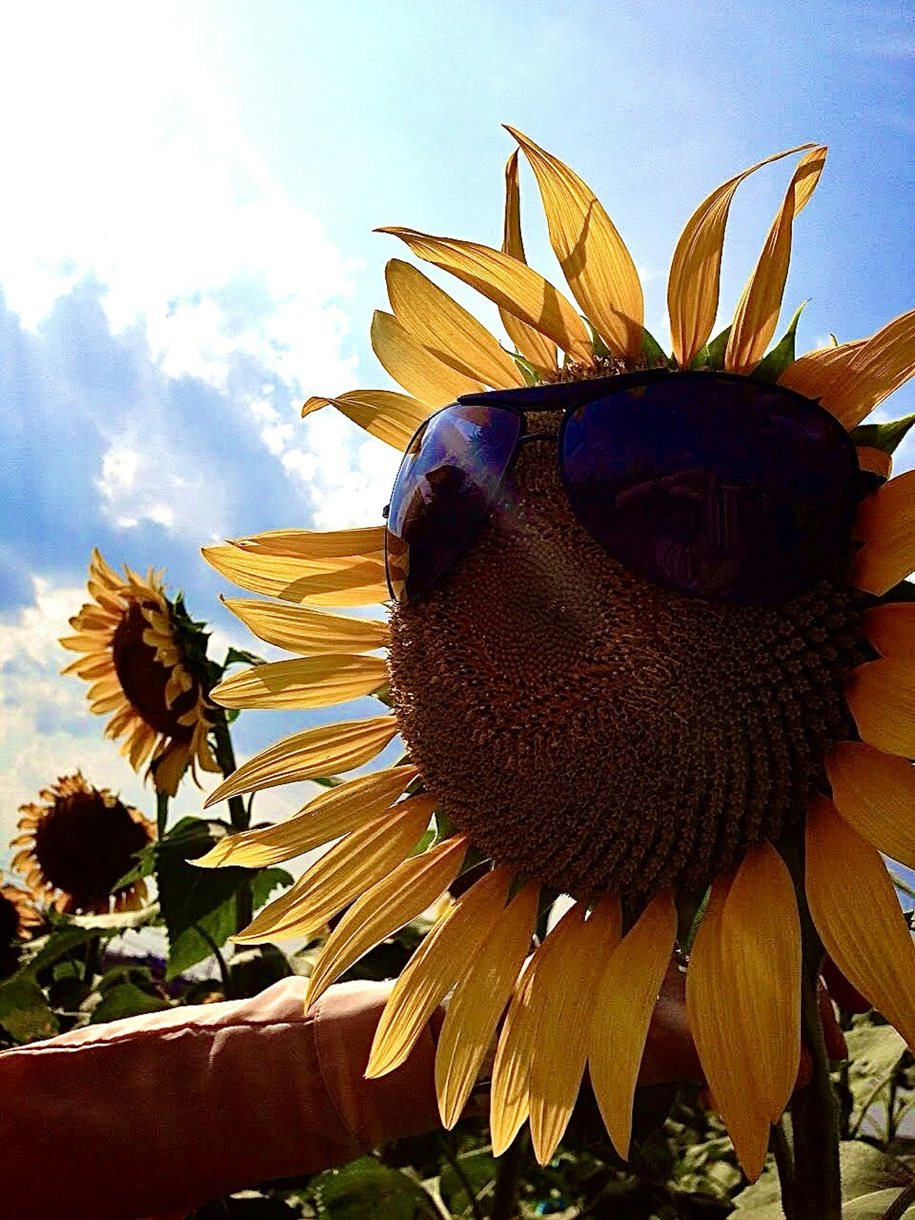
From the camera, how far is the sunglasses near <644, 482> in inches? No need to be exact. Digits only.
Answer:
19
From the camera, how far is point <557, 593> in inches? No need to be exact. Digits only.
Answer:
20
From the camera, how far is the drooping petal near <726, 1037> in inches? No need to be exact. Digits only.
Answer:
19
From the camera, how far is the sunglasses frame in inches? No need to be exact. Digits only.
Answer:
20
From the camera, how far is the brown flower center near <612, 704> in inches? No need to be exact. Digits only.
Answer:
19
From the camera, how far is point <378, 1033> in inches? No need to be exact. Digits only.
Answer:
22
